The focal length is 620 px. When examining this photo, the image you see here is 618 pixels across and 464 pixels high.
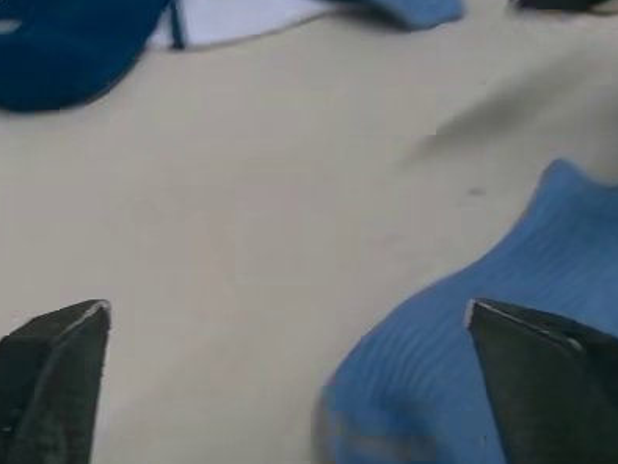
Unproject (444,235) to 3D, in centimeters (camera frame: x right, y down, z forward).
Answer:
(4.7, 0.2, 22.9)

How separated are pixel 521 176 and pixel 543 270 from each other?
0.061m

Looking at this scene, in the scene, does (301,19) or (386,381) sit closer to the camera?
(386,381)

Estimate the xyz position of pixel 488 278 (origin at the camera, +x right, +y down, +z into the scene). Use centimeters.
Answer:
(5.7, 1.5, 20.9)

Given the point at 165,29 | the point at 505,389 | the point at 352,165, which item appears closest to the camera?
the point at 505,389

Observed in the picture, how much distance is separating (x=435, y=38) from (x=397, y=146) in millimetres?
120

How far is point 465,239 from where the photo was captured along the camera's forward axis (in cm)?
23.0

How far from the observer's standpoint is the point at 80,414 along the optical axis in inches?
3.15

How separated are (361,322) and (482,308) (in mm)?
89

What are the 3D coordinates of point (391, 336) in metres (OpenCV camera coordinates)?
(0.023, 0.030, 0.182)

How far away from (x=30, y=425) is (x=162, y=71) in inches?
10.03

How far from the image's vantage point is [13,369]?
68 millimetres

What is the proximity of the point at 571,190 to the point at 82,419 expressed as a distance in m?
0.219

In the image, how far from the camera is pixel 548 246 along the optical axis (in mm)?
225

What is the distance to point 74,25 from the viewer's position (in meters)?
0.292

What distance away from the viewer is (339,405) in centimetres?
15.9

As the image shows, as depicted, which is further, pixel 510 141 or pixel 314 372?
pixel 510 141

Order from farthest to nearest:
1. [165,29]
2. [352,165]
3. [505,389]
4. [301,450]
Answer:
[165,29] → [352,165] → [301,450] → [505,389]

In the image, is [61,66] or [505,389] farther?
[61,66]

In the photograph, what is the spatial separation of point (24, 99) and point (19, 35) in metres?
0.041

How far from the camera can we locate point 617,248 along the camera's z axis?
230 mm

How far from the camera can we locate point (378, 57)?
332mm

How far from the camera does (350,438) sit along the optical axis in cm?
15.2
